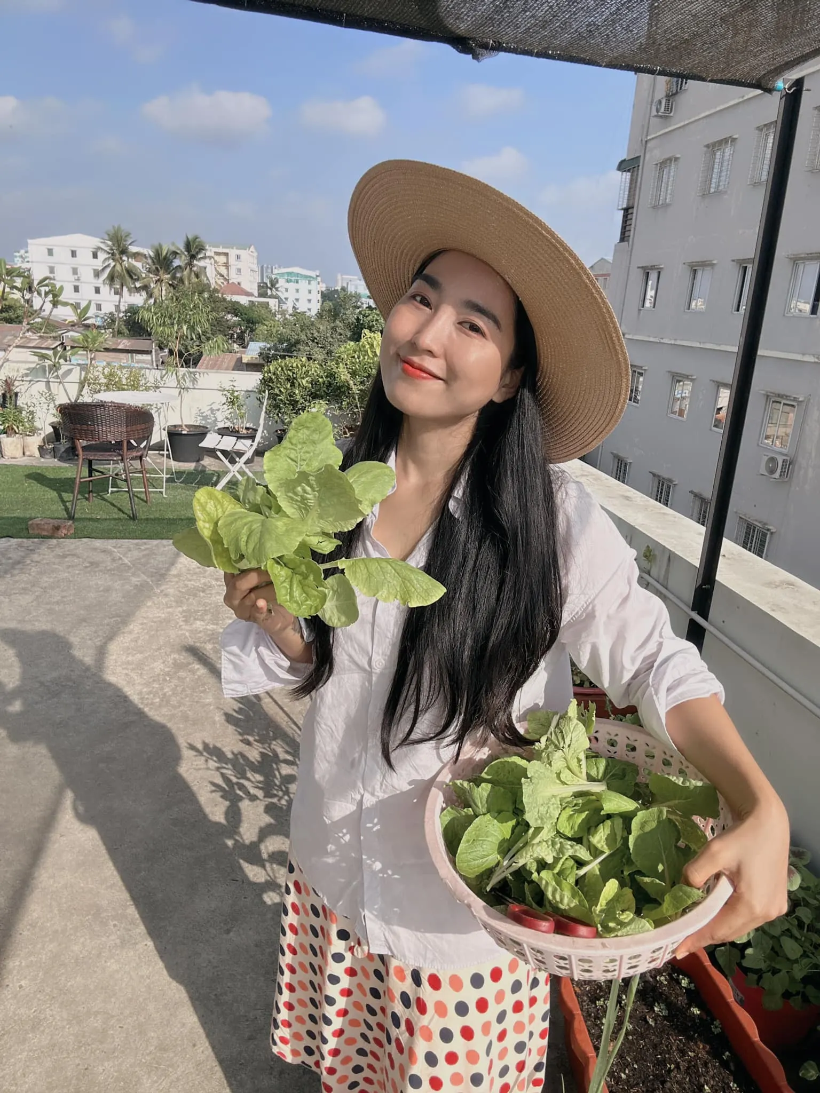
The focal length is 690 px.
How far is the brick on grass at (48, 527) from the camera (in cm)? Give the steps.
Opposite edges: (27, 527), (74, 529)
Physical size ≈ 35.4 cm
Apparent size = √((74 - 27)² + (529 - 527)²) = 47 px
Depth = focal length × physical size / apparent size = 690 × 35.4 / 47 = 519.7 cm
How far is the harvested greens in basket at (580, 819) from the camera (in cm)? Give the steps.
Opposite edges: (441, 814), (721, 814)
Physical size ≈ 33.8 cm
Apparent size = 721 - 441 = 280 px
Depth = focal length × physical size / apparent size = 690 × 33.8 / 280 = 83.3 cm
